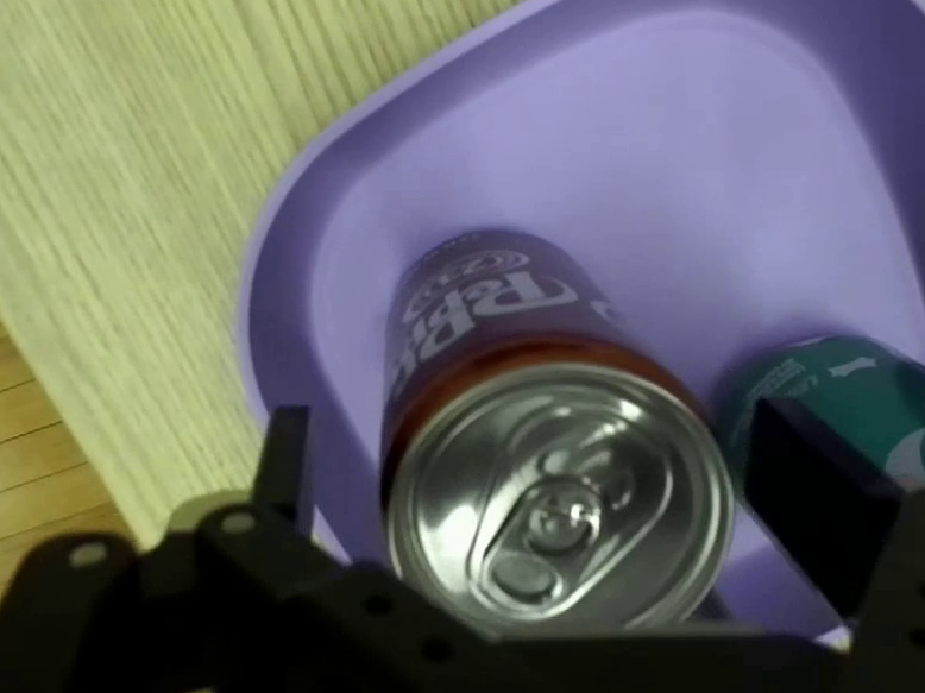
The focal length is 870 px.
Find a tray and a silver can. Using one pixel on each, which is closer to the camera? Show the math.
Tray: pixel (713, 115), depth ≈ 22.3 cm
Silver can: pixel (560, 490), depth ≈ 14.0 cm
Compare the depths: 14.0 < 22.3
Answer: silver can
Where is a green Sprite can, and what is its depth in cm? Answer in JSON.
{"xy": [910, 419], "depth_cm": 18.5}
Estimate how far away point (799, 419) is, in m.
0.149
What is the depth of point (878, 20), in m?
0.198
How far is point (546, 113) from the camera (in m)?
0.225
